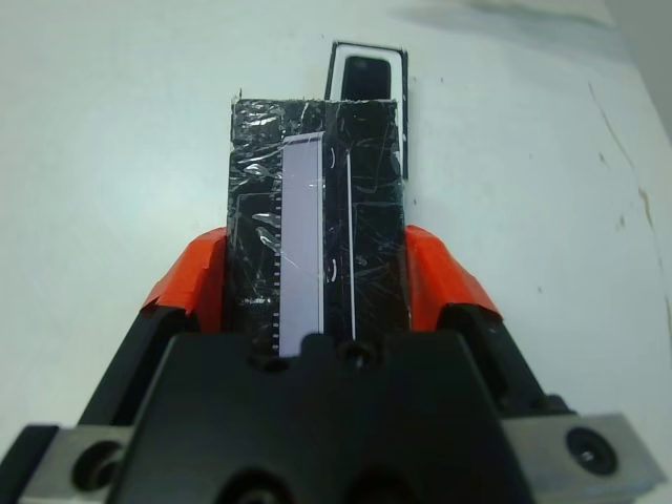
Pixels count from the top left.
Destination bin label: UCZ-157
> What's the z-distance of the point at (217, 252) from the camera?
10.5 centimetres
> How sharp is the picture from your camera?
The middle of the view is fairly clear, but the gripper parts closest to the camera are blurry.
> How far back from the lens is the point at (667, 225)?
18.0 centimetres
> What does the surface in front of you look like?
It is a plain, pale whitish surface with some small dark specks and a few brownish scratches on the right.
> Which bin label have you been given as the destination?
The destination bin label is UCZ-157.
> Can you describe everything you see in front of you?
A gripper with orange-red fingertips is holding a dark rectangular object covered in shiny, wrinkled clear wrap or tape, with a pale lilac strip down its front. Behind it, a black and white rectangular item is partly hidden. Both are seen against a pale, lightly marked surface.
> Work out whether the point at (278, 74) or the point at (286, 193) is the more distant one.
The point at (278, 74)
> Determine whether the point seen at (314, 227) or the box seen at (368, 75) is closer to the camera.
The point seen at (314, 227)
